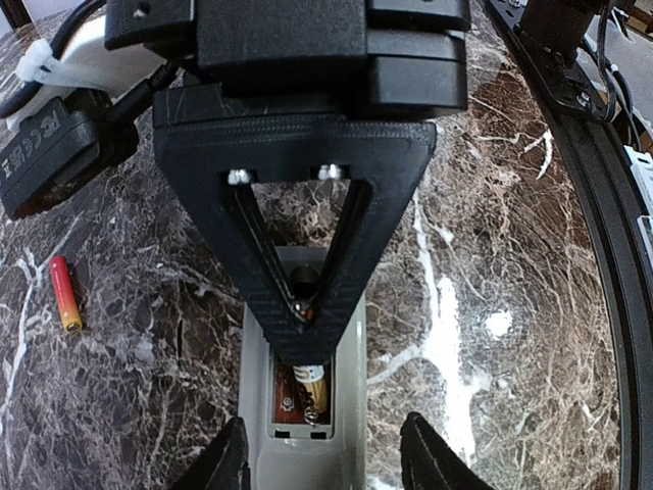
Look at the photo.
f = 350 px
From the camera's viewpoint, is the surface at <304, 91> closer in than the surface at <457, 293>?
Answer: yes
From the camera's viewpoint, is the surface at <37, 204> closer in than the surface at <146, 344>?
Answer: yes
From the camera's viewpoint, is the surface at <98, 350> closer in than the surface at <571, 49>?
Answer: yes
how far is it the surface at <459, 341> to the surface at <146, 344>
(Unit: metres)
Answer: 0.144 m
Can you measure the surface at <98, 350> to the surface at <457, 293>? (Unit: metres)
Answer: 0.176 m
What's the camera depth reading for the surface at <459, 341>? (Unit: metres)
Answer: 0.146 m
